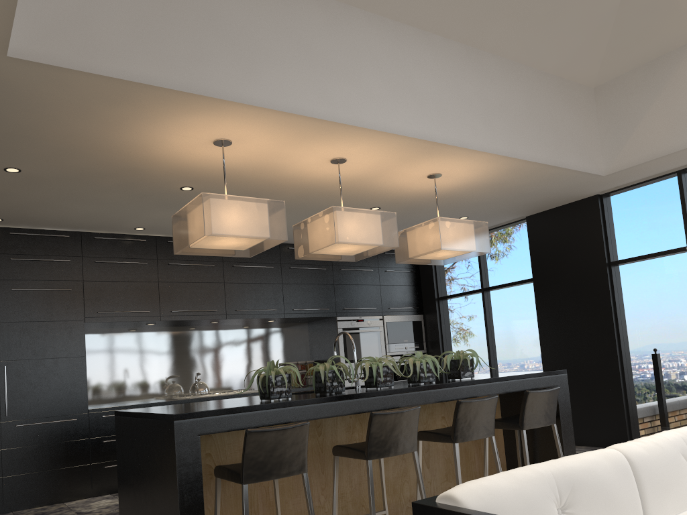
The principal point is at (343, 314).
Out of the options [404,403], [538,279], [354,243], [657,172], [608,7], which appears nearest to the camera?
[404,403]

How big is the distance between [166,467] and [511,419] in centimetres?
260

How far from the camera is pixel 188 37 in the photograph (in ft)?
10.4

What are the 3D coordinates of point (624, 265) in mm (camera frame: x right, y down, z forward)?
(2751, -473, 5788)

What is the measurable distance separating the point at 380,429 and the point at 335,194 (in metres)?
2.47

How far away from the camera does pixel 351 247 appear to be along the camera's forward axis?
4211 mm

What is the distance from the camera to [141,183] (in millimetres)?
4483

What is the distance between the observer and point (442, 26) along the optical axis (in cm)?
421

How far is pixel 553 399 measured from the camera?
14.3ft

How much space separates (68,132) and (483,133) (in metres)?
2.84

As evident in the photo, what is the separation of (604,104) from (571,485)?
4236 mm

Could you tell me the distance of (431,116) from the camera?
414 centimetres

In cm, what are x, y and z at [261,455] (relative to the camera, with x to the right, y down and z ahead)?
(-42, 72, 302)

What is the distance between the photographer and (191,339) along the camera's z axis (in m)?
6.88

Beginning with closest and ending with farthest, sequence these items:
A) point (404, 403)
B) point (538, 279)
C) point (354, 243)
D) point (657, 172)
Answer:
point (404, 403)
point (354, 243)
point (657, 172)
point (538, 279)

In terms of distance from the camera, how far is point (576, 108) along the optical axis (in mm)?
5170

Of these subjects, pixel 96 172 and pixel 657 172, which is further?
pixel 657 172

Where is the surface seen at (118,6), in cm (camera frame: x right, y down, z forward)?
(-113, -154, 297)

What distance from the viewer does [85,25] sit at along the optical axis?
9.41 ft

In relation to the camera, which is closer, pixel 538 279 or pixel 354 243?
pixel 354 243

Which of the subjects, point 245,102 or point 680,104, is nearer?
point 245,102

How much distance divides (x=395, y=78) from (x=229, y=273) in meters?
3.19

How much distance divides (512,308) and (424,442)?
9.80 ft
